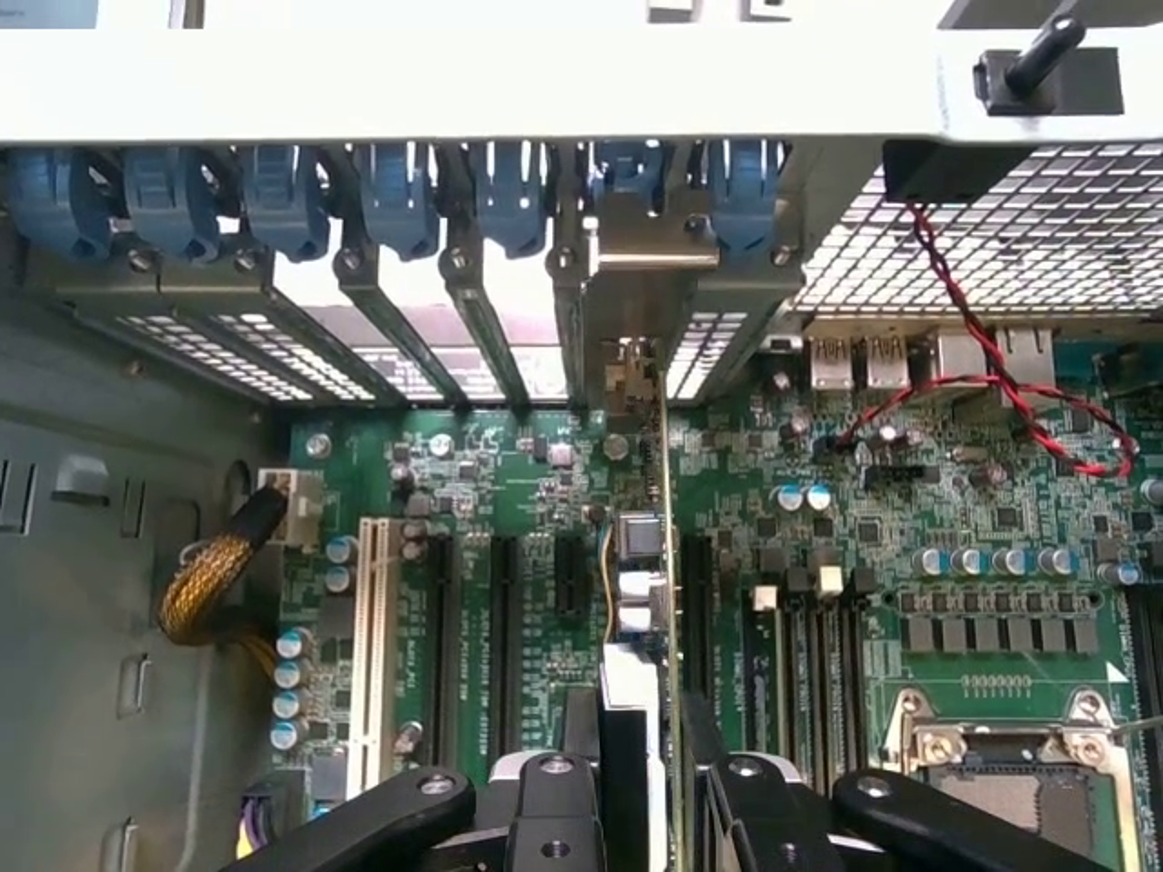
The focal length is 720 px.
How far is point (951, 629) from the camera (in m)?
0.223
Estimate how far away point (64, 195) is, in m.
0.123
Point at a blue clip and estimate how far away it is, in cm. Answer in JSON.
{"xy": [288, 218], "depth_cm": 12.5}
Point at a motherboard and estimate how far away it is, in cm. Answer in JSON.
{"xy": [922, 604], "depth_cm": 22.9}
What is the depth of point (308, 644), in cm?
22.8
